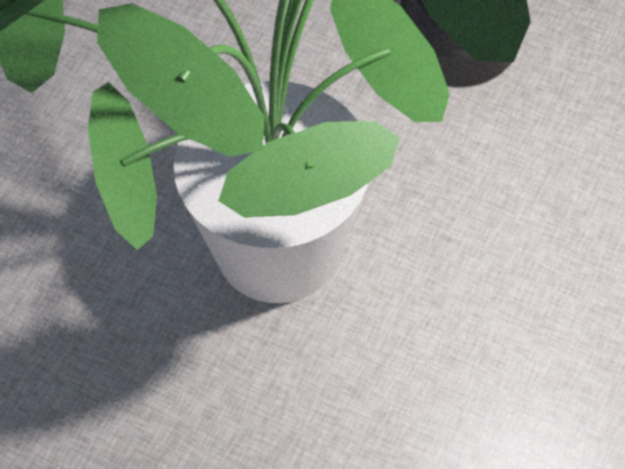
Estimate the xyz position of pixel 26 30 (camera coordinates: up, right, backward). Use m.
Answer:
(0.097, -0.136, -0.673)

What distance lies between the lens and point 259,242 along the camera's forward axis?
718 mm

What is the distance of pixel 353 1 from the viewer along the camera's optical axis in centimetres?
70.1

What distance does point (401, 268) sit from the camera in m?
0.816

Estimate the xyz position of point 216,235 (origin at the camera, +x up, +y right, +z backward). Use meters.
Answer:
(-0.001, -0.049, -0.725)

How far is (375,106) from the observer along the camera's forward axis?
0.871 m

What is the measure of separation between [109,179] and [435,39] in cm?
27.9

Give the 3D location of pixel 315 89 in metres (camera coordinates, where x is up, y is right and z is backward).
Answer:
(0.072, 0.002, -0.701)

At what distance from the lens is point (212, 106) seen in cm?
58.4

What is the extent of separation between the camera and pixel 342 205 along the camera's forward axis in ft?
2.390

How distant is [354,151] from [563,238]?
22.4 centimetres

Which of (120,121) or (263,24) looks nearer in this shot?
(120,121)

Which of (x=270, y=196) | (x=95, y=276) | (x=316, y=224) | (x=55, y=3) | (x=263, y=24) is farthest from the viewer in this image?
(x=263, y=24)

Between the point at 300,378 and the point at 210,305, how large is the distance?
0.069 meters

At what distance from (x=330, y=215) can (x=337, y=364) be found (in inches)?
4.03

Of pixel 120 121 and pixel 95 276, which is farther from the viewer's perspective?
pixel 95 276

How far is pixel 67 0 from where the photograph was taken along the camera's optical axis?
915 mm

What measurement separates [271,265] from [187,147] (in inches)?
3.02

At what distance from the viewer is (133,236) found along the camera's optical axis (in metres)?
0.644

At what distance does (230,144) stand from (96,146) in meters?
0.095

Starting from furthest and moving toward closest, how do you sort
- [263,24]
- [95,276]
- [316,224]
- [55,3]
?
[263,24] → [95,276] → [316,224] → [55,3]

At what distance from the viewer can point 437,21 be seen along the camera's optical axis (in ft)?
1.527

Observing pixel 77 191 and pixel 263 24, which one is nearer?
pixel 77 191
